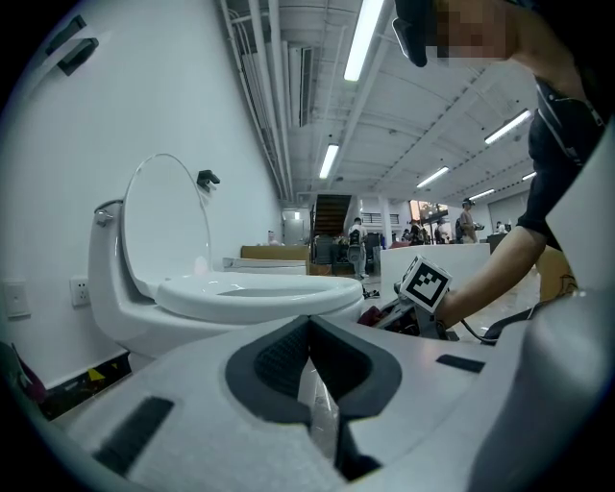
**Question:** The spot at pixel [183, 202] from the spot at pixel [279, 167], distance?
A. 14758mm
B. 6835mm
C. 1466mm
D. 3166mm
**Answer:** D

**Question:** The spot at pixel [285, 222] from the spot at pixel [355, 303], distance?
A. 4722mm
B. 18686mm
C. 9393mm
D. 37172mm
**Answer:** A

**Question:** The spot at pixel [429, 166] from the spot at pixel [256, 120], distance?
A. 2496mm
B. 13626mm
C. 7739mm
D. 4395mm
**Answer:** D

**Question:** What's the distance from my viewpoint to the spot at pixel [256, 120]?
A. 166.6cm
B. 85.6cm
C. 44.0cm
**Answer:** A

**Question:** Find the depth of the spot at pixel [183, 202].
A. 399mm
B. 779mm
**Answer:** A

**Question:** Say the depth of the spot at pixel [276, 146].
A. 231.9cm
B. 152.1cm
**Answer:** A

